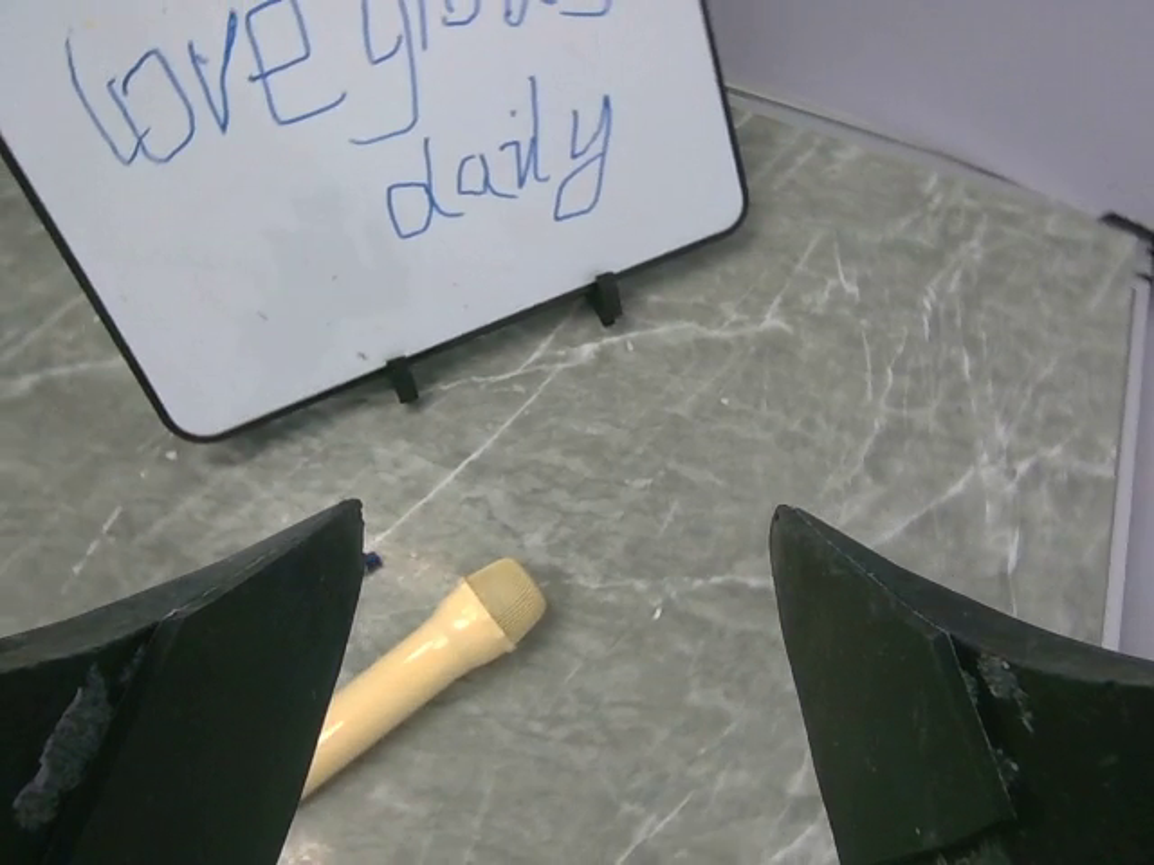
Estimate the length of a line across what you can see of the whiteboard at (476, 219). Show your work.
Real size ≈ 42.7 cm
Edges: (45, 219), (738, 219)
Size in the image = 738 - 45 = 693 px
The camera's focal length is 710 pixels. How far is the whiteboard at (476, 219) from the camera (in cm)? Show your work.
Depth = focal length * real size / size in the image = 710 * 42.7 / 693 = 43.7 cm
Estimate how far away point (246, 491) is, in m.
0.452
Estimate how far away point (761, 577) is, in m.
0.443
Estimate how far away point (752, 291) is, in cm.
52.7
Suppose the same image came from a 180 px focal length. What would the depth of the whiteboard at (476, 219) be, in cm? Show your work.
Depth = focal length * real size / size in the image = 180 * 42.7 / 693 = 11.1 cm
